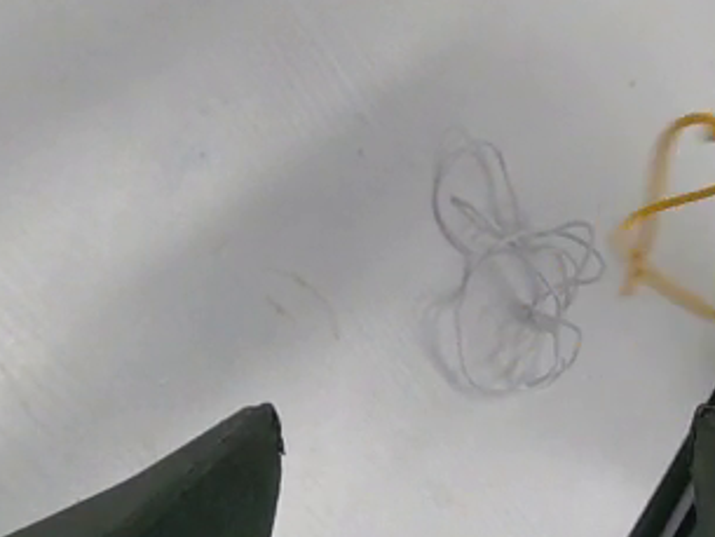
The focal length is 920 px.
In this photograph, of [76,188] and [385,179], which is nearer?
[76,188]

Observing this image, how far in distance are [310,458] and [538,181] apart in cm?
20.0

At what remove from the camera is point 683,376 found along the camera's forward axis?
1.777 feet

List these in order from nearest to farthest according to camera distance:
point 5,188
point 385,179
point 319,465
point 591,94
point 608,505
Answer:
point 5,188 → point 319,465 → point 385,179 → point 608,505 → point 591,94

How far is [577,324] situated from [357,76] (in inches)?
7.06

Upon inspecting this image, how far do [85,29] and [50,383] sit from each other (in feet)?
0.44

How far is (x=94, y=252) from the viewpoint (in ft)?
1.17

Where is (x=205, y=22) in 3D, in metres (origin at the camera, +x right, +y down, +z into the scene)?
(-0.061, -0.101, 0.398)

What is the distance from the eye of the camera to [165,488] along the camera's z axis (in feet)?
0.35

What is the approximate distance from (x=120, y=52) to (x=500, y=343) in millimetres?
220

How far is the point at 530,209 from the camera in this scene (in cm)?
48.8

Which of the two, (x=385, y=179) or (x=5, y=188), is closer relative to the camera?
(x=5, y=188)

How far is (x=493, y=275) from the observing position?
0.47m

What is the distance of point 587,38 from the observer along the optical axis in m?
0.53

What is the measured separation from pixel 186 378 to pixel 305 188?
0.325 feet

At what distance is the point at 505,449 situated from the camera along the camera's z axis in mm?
452

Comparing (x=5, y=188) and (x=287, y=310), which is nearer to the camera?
(x=5, y=188)

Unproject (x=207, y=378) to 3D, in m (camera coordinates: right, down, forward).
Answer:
(-0.058, 0.044, 0.373)

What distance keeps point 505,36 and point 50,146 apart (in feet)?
0.82

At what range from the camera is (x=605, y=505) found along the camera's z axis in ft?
1.60

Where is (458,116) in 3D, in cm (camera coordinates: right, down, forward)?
(5.2, -7.7, 46.8)

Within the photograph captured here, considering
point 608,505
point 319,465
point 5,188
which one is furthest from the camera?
point 608,505

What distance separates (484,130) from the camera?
0.48 meters
